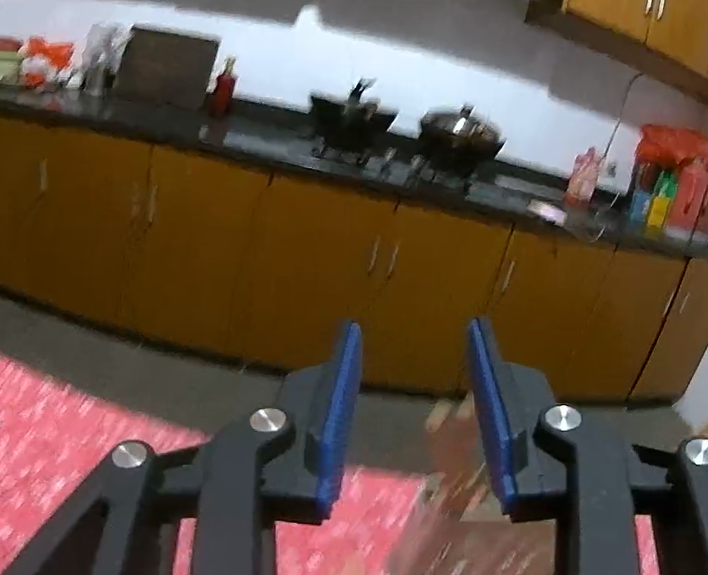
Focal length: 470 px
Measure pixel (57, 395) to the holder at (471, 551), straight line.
about 0.43 meters
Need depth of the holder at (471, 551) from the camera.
about 0.28 meters
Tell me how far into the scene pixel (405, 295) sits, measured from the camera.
about 1.46 meters
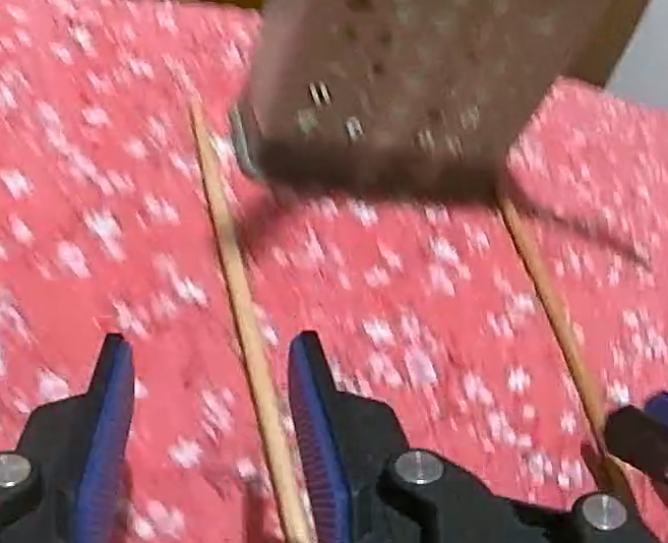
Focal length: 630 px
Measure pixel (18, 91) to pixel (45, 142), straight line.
about 0.04 meters
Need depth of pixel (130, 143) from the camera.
about 0.25 meters
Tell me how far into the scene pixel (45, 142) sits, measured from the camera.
about 0.23 meters
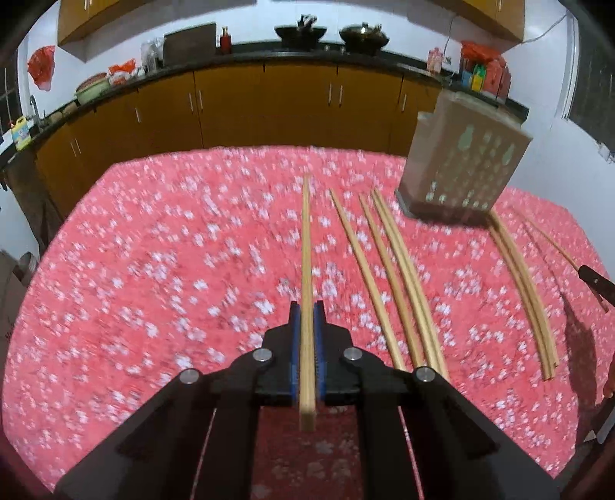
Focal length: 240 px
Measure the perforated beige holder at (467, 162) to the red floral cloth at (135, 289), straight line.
about 0.33 meters
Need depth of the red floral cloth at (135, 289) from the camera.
about 0.16 meters
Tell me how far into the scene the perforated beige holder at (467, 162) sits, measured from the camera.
about 0.18 meters
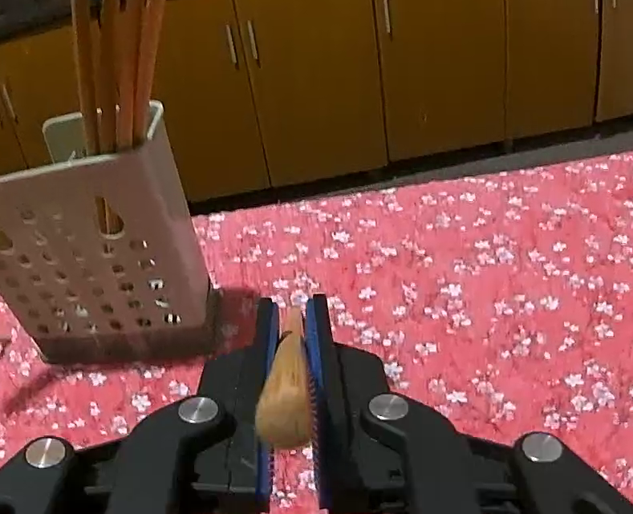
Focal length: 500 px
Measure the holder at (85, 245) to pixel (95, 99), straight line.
about 0.08 meters
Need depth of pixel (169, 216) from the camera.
about 0.24 meters
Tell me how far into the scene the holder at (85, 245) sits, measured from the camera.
about 0.24 meters
